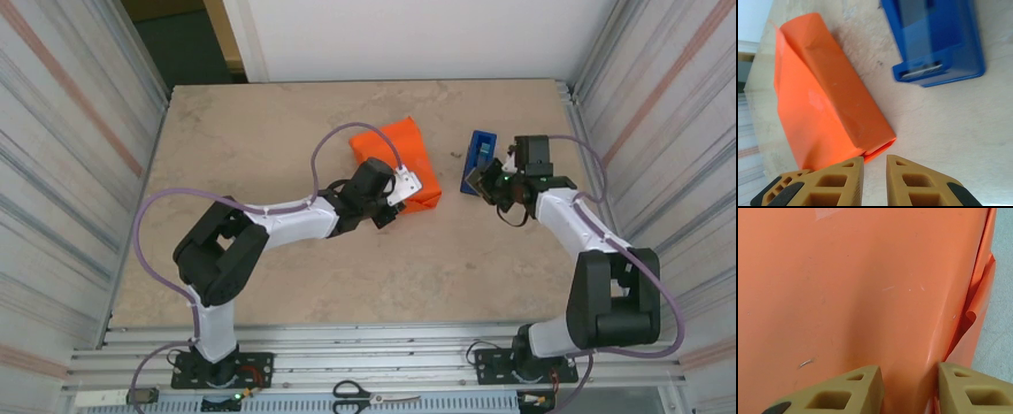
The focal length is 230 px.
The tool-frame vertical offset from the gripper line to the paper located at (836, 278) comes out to 3 cm up.
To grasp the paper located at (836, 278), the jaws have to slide left.
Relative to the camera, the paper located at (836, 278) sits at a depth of 11 cm.
